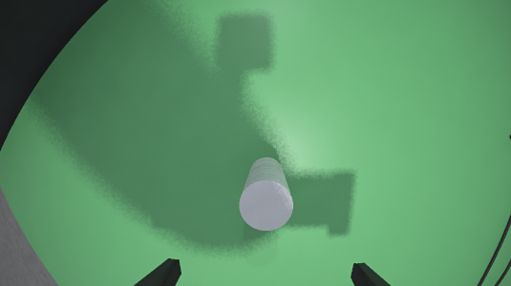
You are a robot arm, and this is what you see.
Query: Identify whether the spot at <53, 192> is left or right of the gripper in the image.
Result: left
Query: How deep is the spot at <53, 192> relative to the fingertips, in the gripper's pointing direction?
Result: 7.8 cm
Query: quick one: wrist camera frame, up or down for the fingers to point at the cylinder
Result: up
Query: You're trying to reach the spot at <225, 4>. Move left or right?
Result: left
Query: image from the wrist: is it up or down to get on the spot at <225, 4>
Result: up
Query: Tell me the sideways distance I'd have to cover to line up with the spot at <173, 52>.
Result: 7.9 cm to the left
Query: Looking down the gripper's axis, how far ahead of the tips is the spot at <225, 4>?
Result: 8.6 cm
